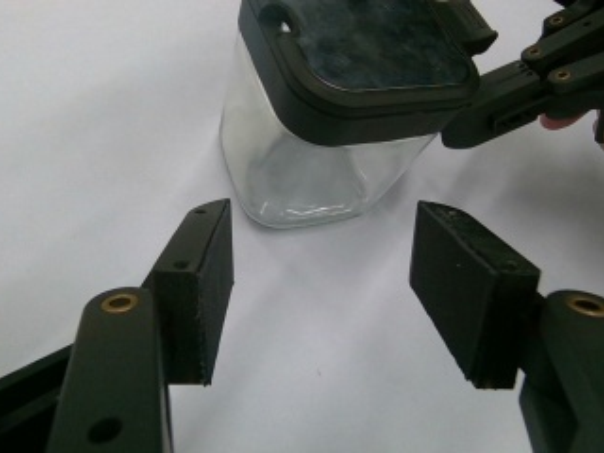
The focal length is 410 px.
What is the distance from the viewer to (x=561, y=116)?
0.578ft

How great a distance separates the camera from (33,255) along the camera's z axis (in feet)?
0.505

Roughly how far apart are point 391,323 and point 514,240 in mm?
99

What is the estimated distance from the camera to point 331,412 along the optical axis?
16.1 centimetres

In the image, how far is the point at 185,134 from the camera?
7.97 inches

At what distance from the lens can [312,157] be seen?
5.77 inches

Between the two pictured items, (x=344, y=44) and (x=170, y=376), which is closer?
(x=170, y=376)

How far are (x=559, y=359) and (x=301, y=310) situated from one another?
121 mm

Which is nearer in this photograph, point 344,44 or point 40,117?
point 344,44

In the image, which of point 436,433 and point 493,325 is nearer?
point 493,325

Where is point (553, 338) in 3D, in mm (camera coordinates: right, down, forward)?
(40, 18, 66)

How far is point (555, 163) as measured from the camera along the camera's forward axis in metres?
0.281

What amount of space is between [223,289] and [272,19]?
0.092m

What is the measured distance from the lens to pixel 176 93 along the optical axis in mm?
213

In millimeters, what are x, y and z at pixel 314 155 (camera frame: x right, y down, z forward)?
(4, -25, 146)

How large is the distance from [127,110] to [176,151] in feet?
0.110

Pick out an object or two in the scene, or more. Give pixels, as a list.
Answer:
- container (308, 174)

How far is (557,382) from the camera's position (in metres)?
0.067
